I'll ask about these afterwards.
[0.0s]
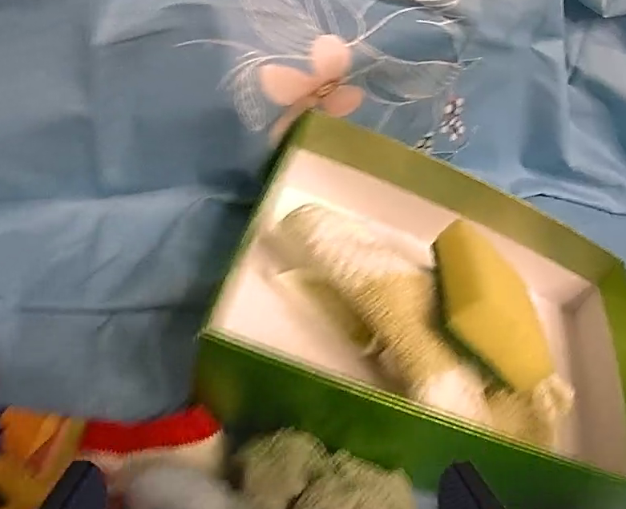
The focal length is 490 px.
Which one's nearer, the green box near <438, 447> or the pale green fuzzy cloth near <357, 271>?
green box

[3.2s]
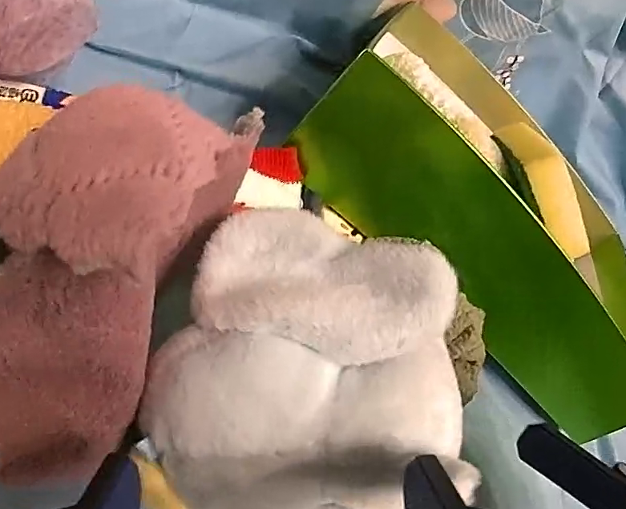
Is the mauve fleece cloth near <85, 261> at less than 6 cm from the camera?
no

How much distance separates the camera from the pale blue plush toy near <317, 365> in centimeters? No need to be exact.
12

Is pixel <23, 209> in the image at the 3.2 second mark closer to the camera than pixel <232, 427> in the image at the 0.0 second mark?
yes

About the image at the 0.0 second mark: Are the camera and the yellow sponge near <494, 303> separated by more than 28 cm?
no

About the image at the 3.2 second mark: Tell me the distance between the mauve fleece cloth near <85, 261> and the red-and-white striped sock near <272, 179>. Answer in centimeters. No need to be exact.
14

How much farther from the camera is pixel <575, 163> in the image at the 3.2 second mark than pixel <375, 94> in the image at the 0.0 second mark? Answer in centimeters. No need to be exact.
19

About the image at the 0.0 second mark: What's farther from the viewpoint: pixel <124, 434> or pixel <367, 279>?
pixel <367, 279>

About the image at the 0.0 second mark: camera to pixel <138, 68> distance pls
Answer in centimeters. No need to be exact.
26

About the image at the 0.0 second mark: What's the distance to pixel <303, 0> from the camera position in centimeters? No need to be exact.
27

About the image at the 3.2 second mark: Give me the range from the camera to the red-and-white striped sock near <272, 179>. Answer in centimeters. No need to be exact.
21

